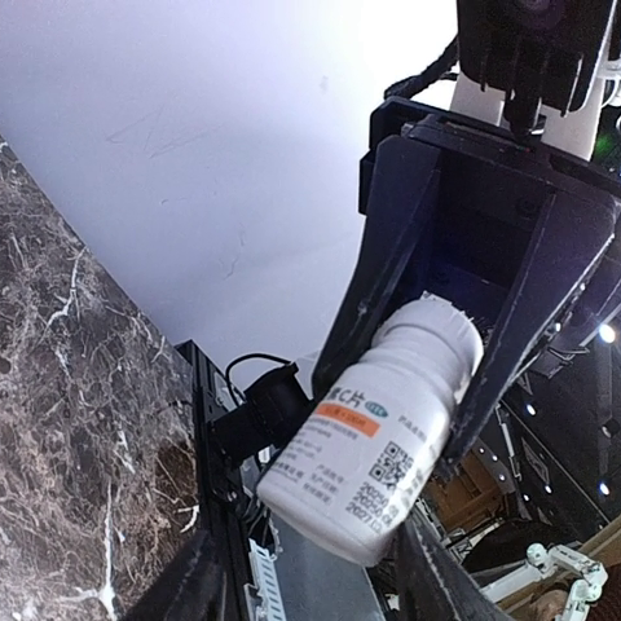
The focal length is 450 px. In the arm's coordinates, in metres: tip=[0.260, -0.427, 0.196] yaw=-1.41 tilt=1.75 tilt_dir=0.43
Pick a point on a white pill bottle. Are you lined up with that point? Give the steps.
White pill bottle: pixel (347, 479)
Where the gripper would land if it went straight down: (311, 547)
Error right in the image ≈ -0.014 m (measured parallel to the ground, though from here the point appears right of the landing spot)
Error up in the image ≈ -0.006 m (measured parallel to the ground, though from here the point appears above the landing spot)
Image right, in the arm's axes = (cos(yaw), sin(yaw)) = (cos(-1.41), sin(-1.41)) = (0.160, -0.987)
Image up, in the arm's axes = (-sin(yaw), cos(yaw)) = (0.987, 0.160)
Move = error right × image right + error up × image up = -0.014 × (0.160, -0.987) + (-0.006) × (0.987, 0.160) = (-0.008, 0.013) m
Target = tip + move = (0.260, -0.427) + (-0.008, 0.013) = (0.252, -0.414) m
Distance to move = √((-0.008)² + 0.013²) = 0.015 m
Lined up (within 0.02 m)? 0.015 < 0.02, so yes
